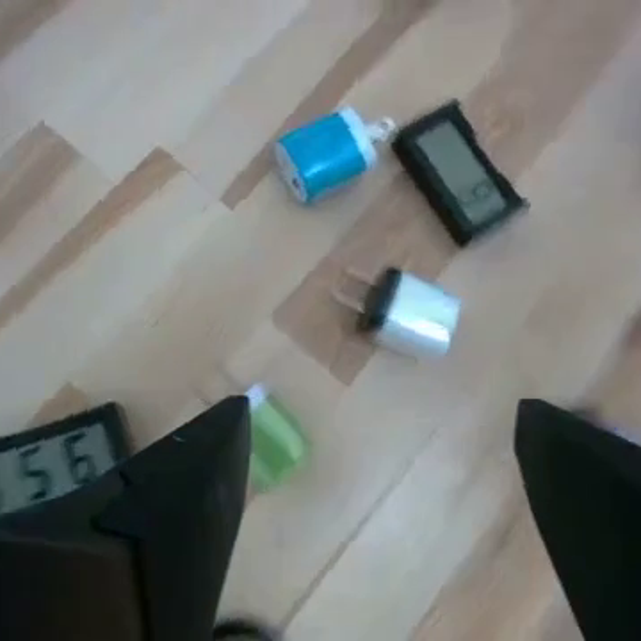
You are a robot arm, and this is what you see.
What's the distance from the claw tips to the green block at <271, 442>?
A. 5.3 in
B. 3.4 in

A.

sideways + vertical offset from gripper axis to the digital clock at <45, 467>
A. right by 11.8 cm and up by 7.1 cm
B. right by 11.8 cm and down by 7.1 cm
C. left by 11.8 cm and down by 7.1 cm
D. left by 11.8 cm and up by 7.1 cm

C.

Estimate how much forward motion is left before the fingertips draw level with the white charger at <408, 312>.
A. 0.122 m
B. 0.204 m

A.

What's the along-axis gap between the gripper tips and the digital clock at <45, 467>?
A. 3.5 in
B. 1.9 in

A.

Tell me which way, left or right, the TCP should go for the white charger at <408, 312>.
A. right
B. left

A.

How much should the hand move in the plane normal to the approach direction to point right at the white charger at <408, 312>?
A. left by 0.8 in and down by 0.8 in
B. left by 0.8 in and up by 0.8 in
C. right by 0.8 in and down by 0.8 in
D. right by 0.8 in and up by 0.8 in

C.

